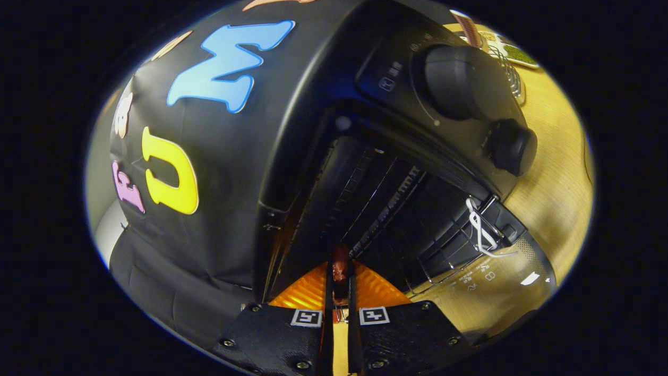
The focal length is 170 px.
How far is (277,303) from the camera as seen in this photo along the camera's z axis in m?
0.07

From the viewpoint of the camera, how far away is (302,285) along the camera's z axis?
93mm

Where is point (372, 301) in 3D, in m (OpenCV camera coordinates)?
(0.022, 0.073, 0.074)

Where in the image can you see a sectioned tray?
(519,52)

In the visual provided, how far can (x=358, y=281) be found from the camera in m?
0.10

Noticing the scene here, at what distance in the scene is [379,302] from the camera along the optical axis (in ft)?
0.24

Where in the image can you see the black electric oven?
(324,120)

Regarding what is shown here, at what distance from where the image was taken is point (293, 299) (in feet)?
0.25

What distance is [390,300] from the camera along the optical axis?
0.240 feet

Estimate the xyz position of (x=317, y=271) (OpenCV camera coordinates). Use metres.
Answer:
(-0.013, 0.072, 0.115)

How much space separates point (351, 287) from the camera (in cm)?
8.9

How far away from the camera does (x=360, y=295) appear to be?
8.1 centimetres
